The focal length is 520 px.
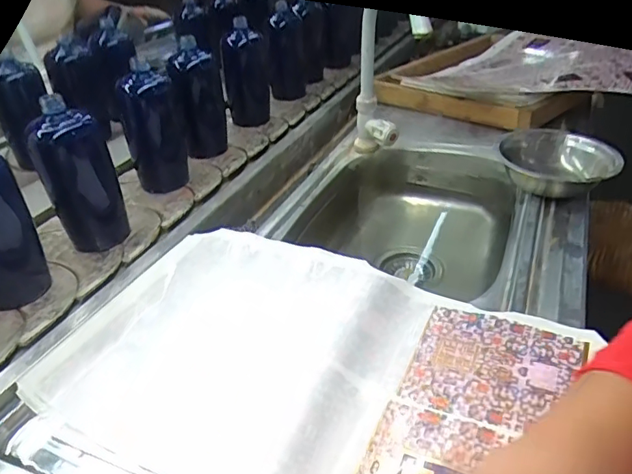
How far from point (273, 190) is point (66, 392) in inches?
19.14

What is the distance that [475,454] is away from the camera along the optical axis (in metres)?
0.40

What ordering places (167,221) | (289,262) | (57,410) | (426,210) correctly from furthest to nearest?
(426,210)
(167,221)
(289,262)
(57,410)

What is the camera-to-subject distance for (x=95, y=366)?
0.51 metres

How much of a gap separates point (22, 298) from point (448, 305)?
1.571 ft

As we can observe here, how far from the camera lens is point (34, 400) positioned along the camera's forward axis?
473 mm

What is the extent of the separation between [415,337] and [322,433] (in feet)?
0.47

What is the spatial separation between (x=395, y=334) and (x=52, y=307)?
37.6 centimetres

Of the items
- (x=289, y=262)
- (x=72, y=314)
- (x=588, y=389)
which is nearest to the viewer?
(x=588, y=389)

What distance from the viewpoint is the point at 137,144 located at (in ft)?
2.53

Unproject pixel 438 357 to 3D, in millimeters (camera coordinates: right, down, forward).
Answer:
(115, 112, 482)

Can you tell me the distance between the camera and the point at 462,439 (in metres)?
0.41

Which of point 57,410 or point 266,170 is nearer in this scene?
point 57,410

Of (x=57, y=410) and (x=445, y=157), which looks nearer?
(x=57, y=410)

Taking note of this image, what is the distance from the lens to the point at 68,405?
1.579ft

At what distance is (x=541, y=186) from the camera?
2.250 ft

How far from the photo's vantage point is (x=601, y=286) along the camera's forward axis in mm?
952

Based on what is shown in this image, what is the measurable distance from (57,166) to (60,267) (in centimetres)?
12.6

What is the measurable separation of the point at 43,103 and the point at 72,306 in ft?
0.79

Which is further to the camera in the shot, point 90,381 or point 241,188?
point 241,188

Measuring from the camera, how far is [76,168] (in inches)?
24.48

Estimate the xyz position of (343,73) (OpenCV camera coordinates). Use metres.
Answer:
(0.068, -0.400, 1.260)

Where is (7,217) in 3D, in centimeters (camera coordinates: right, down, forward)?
(-32.7, -2.1, 54.6)
